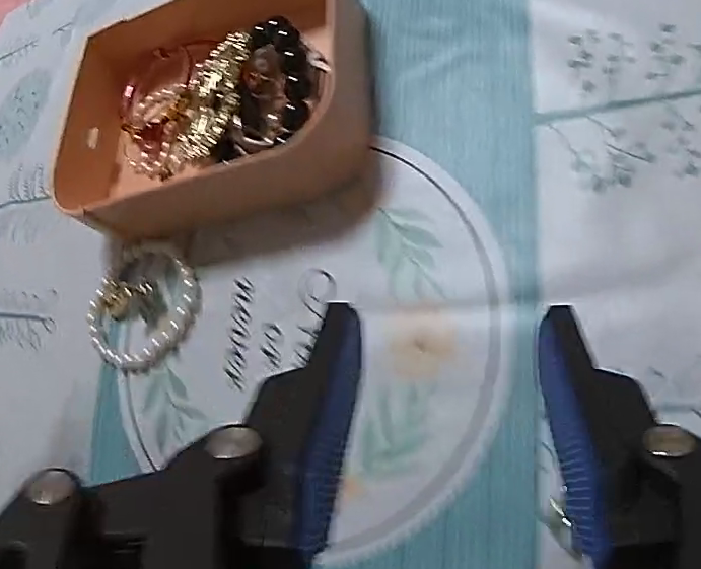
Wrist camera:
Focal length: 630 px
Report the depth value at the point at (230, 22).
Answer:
34.0 centimetres or so.
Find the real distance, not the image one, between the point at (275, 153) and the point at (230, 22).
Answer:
13.5 centimetres or so.
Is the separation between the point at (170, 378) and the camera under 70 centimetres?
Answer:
Yes
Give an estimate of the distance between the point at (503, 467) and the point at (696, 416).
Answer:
Around 7.4 centimetres.
